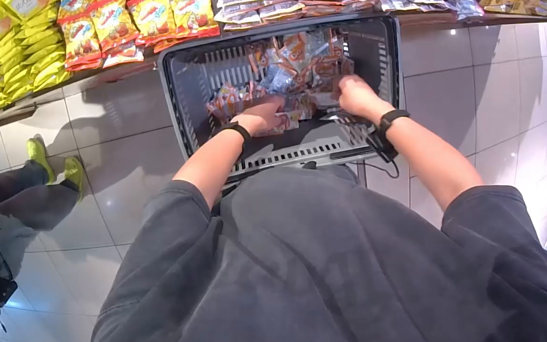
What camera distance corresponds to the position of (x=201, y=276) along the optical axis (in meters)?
0.290

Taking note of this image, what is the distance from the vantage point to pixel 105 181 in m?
1.377

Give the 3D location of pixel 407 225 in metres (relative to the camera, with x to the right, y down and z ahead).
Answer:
(0.162, 0.070, 0.325)

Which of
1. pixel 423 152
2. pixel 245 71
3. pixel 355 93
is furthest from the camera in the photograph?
pixel 245 71

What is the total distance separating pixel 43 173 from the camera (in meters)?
1.193

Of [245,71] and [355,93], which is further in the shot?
[245,71]

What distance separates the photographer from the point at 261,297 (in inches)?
9.25

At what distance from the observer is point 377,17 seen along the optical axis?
491 mm

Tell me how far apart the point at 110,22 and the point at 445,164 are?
0.585m

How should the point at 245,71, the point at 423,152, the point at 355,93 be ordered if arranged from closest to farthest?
the point at 423,152 → the point at 355,93 → the point at 245,71

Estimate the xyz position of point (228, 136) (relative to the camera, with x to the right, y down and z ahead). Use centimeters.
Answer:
(-7.9, -6.0, 50.9)

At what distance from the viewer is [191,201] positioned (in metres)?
0.375

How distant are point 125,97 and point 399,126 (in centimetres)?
122.8

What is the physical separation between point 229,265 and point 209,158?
0.705ft

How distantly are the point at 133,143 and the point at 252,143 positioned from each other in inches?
35.67

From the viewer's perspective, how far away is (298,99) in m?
0.756

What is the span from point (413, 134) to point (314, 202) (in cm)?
20.2

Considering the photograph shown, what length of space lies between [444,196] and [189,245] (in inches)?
13.97

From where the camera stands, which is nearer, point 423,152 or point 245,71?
point 423,152

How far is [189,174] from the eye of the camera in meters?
0.409

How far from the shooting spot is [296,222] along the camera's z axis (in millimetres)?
352

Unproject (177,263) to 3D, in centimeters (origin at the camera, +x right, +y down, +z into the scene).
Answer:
(-9.8, 9.8, 28.0)
